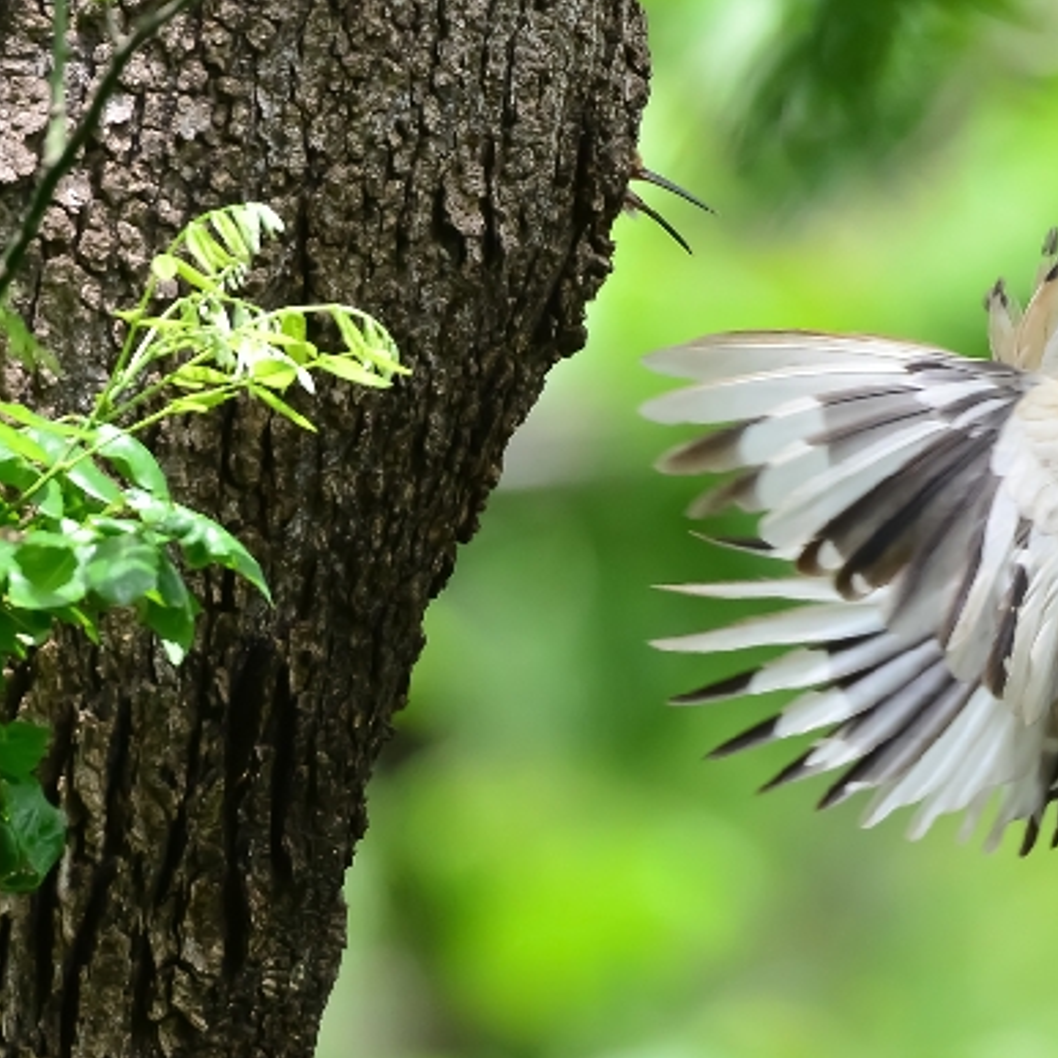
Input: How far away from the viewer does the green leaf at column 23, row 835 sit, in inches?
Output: 40.1
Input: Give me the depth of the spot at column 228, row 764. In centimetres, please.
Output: 111.4
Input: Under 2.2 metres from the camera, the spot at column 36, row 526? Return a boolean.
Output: true
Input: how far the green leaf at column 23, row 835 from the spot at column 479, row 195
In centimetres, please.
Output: 30.1
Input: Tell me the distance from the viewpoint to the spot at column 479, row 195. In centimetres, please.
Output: 112.6
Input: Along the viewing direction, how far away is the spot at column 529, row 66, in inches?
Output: 44.6
